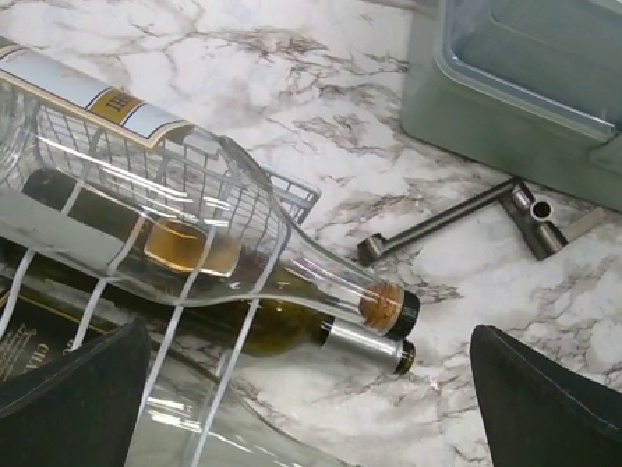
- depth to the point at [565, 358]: 49.7 centimeters.
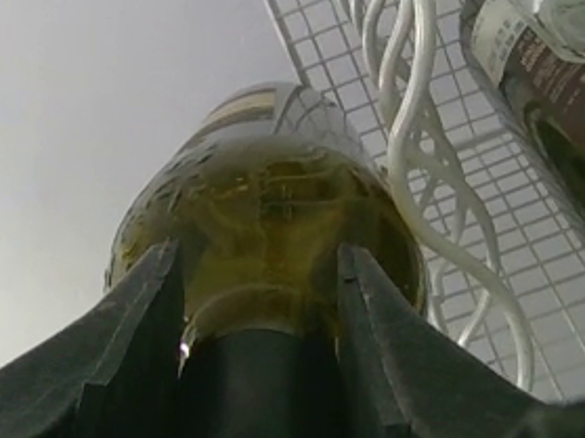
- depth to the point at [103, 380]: 9.0 centimeters.
